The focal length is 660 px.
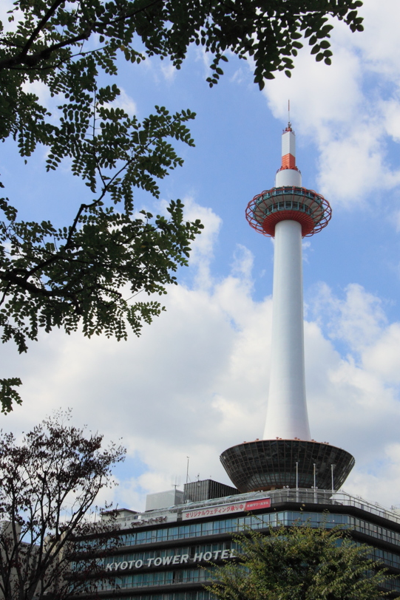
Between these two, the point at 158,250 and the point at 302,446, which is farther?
the point at 302,446

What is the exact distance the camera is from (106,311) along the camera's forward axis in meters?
10.4

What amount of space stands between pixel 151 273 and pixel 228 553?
63456 mm

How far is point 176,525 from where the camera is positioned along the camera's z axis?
7568 centimetres

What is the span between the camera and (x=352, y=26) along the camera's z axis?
7.40m

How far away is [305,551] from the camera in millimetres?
25828

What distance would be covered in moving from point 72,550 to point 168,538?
183ft

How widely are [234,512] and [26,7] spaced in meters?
66.9

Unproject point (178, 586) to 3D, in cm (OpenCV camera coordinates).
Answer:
(-229, 3049, 7014)

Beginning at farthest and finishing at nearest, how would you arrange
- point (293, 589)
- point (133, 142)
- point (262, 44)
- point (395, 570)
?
point (395, 570) → point (293, 589) → point (133, 142) → point (262, 44)

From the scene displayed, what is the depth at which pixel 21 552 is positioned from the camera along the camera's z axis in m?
22.9

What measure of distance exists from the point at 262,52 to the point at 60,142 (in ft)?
10.8

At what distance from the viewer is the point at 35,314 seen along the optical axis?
10.2 metres

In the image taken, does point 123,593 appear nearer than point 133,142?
No

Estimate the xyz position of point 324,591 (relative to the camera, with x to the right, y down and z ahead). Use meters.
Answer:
(4.47, 10.44, 23.65)

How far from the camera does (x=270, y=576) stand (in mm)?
25568

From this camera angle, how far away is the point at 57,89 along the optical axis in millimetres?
10549

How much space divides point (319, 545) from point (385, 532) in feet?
158

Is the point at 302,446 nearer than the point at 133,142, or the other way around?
the point at 133,142

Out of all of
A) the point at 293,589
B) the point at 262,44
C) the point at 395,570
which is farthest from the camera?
the point at 395,570

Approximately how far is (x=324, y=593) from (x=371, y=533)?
4808 cm

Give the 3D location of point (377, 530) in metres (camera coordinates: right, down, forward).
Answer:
(18.45, 24.04, 68.91)

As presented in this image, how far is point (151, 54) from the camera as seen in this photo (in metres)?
8.29
